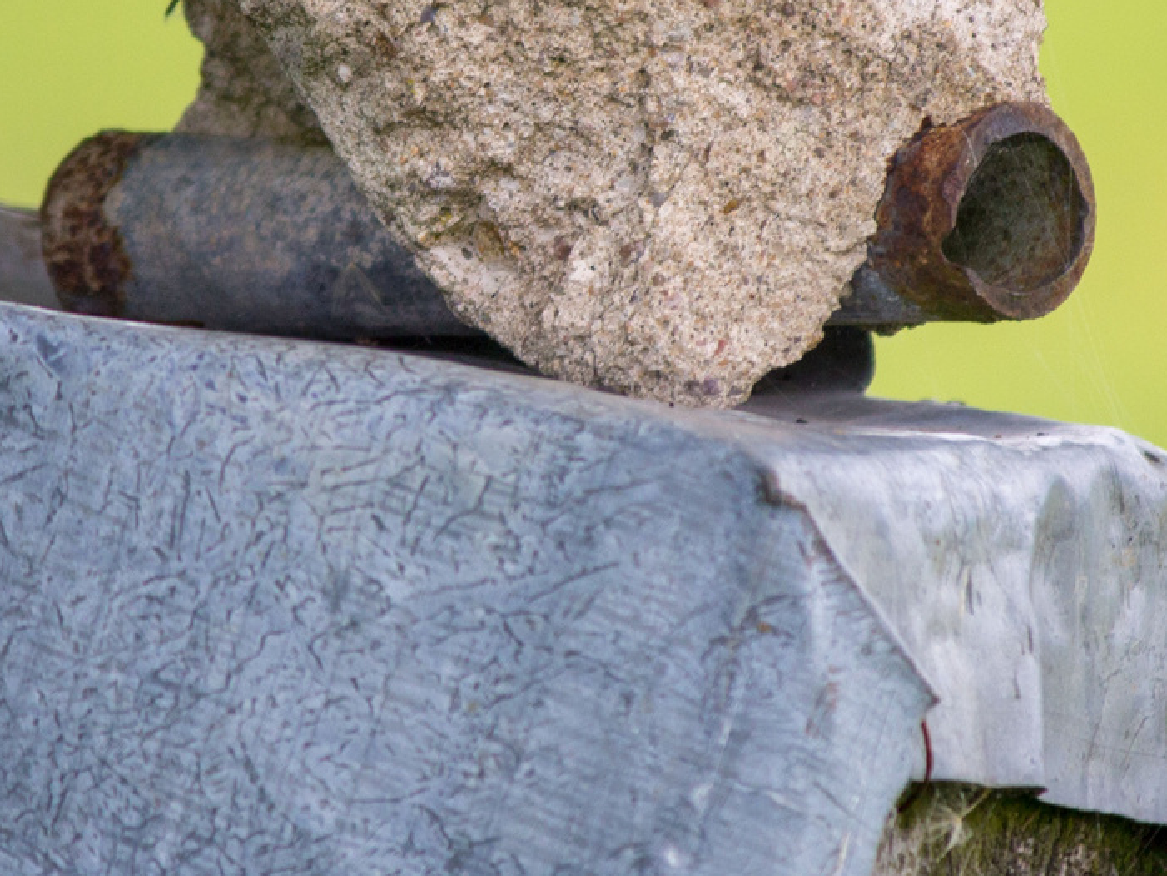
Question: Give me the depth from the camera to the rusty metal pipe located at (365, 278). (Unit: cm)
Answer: 52.9cm.

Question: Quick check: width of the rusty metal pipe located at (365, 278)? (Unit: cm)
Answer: 3.6cm.

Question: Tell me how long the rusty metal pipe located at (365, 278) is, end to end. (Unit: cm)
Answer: 16.1cm.

